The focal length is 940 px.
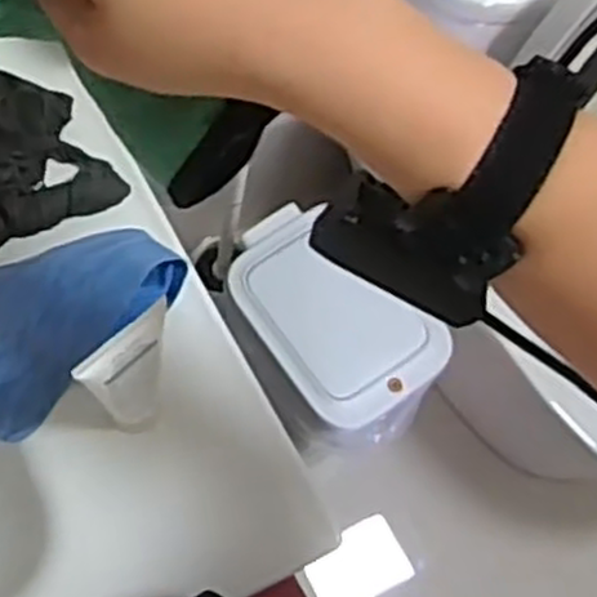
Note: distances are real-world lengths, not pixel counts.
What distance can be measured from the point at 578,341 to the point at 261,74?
0.142 metres

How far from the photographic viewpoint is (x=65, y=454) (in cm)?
62.0

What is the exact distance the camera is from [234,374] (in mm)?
650

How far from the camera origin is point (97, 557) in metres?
0.610

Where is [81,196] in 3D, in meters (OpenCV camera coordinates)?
(-0.151, -0.071, 0.645)

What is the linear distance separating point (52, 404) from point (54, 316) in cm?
6.2

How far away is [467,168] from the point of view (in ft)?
1.023

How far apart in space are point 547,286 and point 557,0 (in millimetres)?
624

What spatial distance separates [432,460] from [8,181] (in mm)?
1122

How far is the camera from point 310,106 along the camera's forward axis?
1.016 ft

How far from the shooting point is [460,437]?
1.584 m

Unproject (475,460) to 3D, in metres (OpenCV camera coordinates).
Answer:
(0.276, 0.264, 1.566)

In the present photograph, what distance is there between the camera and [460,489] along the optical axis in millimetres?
1589

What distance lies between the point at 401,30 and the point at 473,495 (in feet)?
4.413

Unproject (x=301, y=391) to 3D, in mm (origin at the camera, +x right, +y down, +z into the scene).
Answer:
(0, 117, 1181)

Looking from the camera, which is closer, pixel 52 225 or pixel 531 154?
pixel 531 154

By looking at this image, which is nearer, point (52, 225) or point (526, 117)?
point (526, 117)

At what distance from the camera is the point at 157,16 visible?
0.305 m

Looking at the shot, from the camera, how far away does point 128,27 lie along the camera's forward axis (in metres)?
0.310

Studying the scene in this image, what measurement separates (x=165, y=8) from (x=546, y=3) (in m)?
0.662
